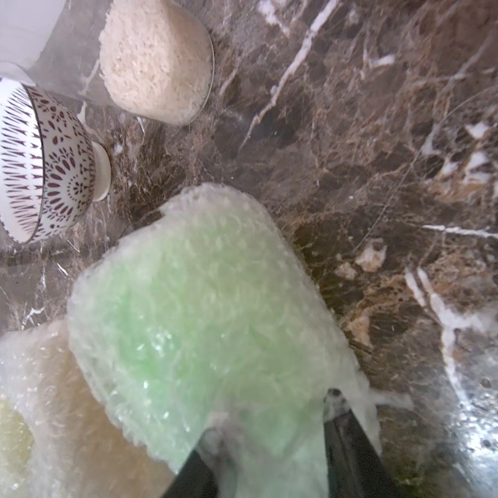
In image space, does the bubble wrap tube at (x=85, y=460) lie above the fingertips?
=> no
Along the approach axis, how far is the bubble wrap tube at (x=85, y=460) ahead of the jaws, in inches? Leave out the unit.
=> 0.9
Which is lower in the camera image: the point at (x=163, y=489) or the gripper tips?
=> the point at (x=163, y=489)
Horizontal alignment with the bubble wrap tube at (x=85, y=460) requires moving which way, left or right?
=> left
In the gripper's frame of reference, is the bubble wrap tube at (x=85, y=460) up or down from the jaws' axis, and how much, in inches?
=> down by 2.9
